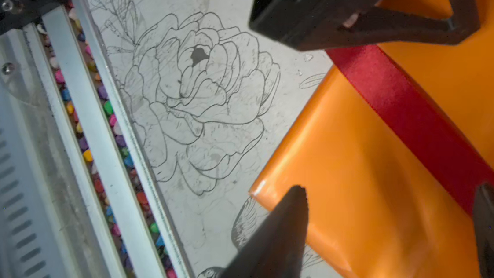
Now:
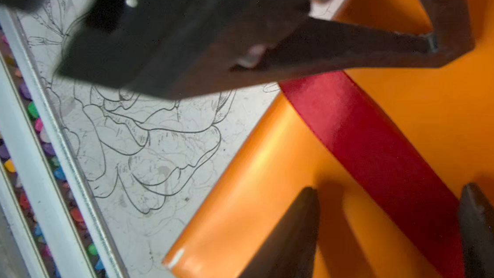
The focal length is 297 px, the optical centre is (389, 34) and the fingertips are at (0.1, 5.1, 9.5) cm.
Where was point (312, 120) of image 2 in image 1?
[356, 84]
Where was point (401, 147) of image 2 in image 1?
[428, 106]
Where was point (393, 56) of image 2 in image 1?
[424, 32]
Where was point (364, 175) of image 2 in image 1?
[401, 130]
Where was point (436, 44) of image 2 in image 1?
[454, 24]
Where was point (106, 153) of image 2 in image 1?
[168, 143]
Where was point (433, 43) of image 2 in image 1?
[451, 23]
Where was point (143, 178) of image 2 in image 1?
[198, 164]
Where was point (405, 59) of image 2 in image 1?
[433, 35]
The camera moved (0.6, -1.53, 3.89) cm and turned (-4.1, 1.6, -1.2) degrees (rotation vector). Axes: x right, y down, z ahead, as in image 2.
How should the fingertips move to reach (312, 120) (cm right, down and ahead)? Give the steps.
In image 1: (356, 84)
Lens distortion: small
Without the rotation = (356, 84) rotated by (4.1, -1.6, 1.2) degrees = (347, 62)
Shift in y = 62 - 120 = -58 px
Pixels from centre = 62 - 34 = 28 px
Depth = (focal length · move down - pixels from centre · move ahead) / shift = (297 · (-1.53) - 28 · 3.89) / (-58) = (-454.41 - 108.92) / (-58) = -563.33 / (-58) = 9.7 cm
Right of the camera ≈ -2.5 cm
Down from the camera ≈ 2.6 cm
From the fingertips = (right, down, depth) - fingertips = (-2.5, 2.6, 9.7) - (0.1, 5.1, 9.5) = (-2.6, -2.5, 0.2) cm
Would closing now pinch that exact spot? no
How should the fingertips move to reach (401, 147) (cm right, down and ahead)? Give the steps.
In image 1: (428, 106)
Lens distortion: small
Without the rotation = (428, 106) rotated by (4.1, -1.6, 1.2) degrees = (418, 84)
Shift in y = 84 - 147 = -63 px
Pixels from centre = 84 - 34 = 50 px
Depth = (focal length · move down - pixels from centre · move ahead) / shift = (297 · (-1.53) - 50 · 3.89) / (-63) = (-454.41 - 194.5) / (-63) = -648.91 / (-63) = 10.3 cm
Right of the camera ≈ 0.4 cm
Down from the camera ≈ 3.7 cm
From the fingertips = (right, down, depth) - fingertips = (0.4, 3.7, 10.3) - (0.1, 5.1, 9.5) = (0.3, -1.4, 0.8) cm
Would closing now pinch that exact spot? maybe
